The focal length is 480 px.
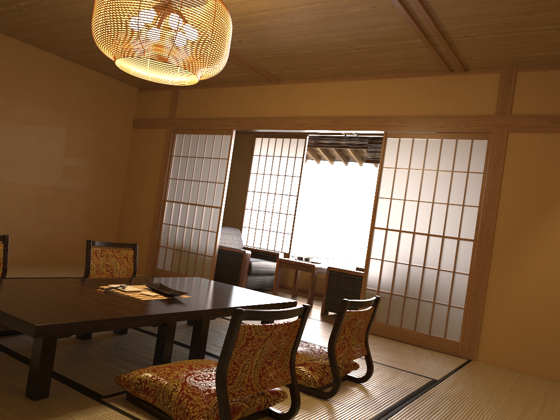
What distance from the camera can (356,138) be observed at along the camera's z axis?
6783 millimetres

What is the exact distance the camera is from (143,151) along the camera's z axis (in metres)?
6.59

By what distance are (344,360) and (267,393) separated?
606 millimetres

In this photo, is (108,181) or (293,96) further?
(108,181)

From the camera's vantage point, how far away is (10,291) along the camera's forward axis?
245 centimetres

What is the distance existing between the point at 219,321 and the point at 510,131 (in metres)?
2.94

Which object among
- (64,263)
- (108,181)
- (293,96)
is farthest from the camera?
(108,181)

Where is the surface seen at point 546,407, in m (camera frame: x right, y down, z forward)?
(1.67, 1.17, 3.03)

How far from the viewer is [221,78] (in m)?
5.69

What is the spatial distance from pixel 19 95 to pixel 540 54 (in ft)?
17.1

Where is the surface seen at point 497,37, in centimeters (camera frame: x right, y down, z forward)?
(162, -135, 360)

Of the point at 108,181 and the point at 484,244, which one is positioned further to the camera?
the point at 108,181

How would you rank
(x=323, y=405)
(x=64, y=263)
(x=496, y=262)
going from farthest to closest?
1. (x=64, y=263)
2. (x=496, y=262)
3. (x=323, y=405)

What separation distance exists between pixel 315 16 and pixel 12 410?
3.19 meters

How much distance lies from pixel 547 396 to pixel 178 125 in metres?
4.94

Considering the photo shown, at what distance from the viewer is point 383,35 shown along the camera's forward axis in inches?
152

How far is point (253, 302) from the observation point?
3220mm

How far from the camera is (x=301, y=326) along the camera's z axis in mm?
2184

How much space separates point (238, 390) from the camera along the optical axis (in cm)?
191

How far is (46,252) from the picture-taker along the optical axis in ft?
19.4

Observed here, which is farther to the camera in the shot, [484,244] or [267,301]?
[484,244]

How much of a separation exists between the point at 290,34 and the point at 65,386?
3.18 m

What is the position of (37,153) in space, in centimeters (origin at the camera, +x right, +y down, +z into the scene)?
(-284, -77, 567)
